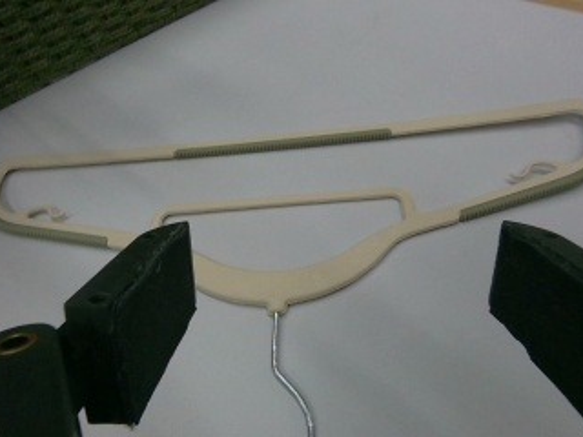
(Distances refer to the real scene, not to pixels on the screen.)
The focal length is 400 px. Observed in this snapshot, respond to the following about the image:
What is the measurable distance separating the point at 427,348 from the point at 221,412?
0.305ft

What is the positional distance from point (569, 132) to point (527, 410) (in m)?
0.182

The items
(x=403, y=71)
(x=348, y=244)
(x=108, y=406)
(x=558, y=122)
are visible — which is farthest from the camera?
(x=403, y=71)

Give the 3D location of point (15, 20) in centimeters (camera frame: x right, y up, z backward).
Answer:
(-22.0, 15.8, -32.3)

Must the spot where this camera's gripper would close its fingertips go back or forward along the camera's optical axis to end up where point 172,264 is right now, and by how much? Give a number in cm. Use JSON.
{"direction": "back", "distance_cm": 2.5}

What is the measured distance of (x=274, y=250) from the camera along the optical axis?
0.712ft

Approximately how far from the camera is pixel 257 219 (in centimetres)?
23.2

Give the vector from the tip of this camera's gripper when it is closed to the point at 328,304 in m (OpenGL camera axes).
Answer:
(0.005, -0.036, -0.081)

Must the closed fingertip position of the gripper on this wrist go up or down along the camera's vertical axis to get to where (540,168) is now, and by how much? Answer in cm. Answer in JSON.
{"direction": "up", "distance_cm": 3.6}

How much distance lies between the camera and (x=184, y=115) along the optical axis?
307 millimetres

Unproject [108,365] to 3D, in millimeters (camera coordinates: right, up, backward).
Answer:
(-30, -25, -67)

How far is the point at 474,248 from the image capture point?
20.1 centimetres

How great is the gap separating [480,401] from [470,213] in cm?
9.6

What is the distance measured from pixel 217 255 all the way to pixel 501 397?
0.150m

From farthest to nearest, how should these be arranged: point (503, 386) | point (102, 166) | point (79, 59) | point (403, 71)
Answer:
point (79, 59)
point (403, 71)
point (102, 166)
point (503, 386)

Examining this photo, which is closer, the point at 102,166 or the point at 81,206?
the point at 81,206

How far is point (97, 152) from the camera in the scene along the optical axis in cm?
29.0

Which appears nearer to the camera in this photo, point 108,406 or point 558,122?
point 108,406

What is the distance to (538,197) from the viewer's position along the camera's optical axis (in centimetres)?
21.3

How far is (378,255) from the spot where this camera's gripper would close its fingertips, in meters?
0.098

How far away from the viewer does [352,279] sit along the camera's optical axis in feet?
0.646

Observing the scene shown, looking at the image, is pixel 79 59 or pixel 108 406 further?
pixel 79 59

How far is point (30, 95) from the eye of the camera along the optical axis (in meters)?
0.355

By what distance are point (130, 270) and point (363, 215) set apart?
16.5 cm

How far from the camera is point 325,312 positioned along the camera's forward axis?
0.190 metres

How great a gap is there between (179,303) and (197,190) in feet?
0.562

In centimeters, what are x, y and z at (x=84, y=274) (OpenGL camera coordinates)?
(-11.5, -3.1, -22.4)
